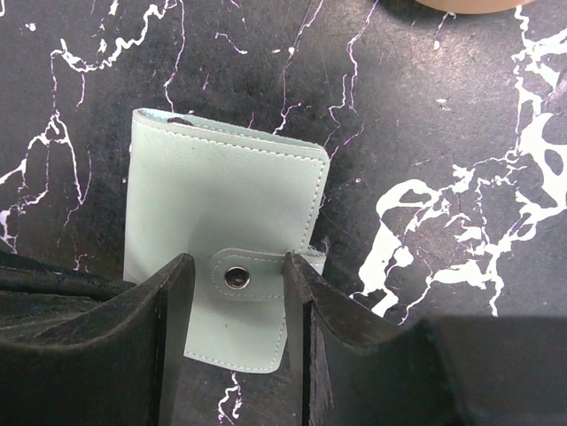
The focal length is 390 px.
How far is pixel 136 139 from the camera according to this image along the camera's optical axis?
138 mm

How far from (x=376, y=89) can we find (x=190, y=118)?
0.222 ft

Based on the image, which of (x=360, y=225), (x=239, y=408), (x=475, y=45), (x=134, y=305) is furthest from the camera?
(x=239, y=408)

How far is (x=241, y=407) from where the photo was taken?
196mm

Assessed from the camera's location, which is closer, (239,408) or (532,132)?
(532,132)

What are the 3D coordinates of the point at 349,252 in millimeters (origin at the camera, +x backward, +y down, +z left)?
(-158, 16, -26)

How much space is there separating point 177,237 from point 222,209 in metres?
0.02

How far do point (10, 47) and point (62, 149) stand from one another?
45 millimetres

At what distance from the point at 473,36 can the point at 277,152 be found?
0.07 m

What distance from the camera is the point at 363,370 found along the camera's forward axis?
0.05m

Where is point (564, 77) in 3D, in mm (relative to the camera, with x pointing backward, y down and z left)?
(-127, -43, -89)

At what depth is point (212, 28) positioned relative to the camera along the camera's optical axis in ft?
0.45

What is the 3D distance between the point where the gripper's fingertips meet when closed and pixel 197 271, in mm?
19

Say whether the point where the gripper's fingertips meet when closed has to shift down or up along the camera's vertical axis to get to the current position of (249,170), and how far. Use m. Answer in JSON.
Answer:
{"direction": "up", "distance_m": 0.034}

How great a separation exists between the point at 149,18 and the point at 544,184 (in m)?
0.15

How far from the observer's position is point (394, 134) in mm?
141

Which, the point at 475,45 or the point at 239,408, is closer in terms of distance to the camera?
the point at 475,45

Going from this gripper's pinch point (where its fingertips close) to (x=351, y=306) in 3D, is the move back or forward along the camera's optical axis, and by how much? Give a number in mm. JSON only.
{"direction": "back", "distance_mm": 57}

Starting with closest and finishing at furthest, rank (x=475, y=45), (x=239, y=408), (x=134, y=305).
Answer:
(x=134, y=305) → (x=475, y=45) → (x=239, y=408)

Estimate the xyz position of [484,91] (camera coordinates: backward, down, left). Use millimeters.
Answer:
(-132, -40, -66)

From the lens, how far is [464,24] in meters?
0.13

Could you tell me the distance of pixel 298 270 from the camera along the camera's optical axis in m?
0.12

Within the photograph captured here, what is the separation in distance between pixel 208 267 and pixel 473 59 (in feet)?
0.39

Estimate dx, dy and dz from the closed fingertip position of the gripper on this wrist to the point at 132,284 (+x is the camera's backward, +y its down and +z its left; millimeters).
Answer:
(-14, 12, 47)

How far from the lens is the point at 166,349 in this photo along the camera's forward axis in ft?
0.31

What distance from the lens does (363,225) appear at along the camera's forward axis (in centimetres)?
15.3

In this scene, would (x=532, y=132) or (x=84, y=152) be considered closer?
(x=532, y=132)
